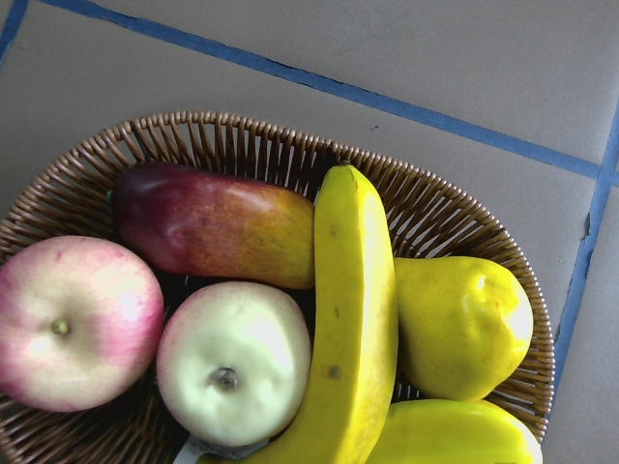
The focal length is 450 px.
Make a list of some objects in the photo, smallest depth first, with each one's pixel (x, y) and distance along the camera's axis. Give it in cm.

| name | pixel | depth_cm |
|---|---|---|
| yellow fruit | [339, 419] | 19.0 |
| pink apple | [81, 317] | 19.5 |
| pink apple | [233, 361] | 19.8 |
| yellow fruit | [466, 323] | 20.2 |
| yellow fruit | [427, 431] | 20.9 |
| brown wicker basket | [429, 216] | 25.9 |

